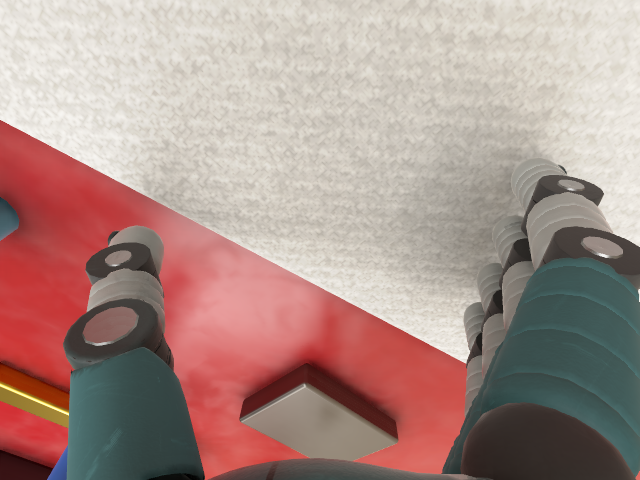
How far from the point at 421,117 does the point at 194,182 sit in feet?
0.317

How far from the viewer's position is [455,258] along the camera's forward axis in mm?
169

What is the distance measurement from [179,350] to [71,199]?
0.383 ft

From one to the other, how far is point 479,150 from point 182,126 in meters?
0.118

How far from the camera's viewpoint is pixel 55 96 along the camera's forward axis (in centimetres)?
13.2

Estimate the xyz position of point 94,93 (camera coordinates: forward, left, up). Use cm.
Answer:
(13.1, 8.5, 5.5)

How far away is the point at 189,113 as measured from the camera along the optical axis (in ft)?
0.440

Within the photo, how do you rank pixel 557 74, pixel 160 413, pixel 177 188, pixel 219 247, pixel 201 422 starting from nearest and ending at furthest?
pixel 160 413 < pixel 557 74 < pixel 177 188 < pixel 219 247 < pixel 201 422

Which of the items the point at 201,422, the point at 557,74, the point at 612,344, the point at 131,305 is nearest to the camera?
the point at 612,344

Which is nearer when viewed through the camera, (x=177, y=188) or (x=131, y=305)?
(x=131, y=305)

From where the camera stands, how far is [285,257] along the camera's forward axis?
0.172 meters

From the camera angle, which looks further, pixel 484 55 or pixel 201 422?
pixel 201 422

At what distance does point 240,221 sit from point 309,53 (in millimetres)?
76

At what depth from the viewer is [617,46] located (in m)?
0.117

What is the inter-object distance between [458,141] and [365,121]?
0.038 m

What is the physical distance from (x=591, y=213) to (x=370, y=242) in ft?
0.298

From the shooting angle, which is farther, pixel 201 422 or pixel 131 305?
pixel 201 422

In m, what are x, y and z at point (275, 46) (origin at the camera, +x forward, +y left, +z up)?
(0.120, 0.015, 0.067)

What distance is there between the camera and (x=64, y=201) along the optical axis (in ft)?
0.564

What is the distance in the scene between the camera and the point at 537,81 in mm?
124

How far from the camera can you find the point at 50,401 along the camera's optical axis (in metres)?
0.255

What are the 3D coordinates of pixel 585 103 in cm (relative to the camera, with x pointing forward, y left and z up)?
(12.7, -9.7, 5.0)

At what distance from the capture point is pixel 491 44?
0.387 ft
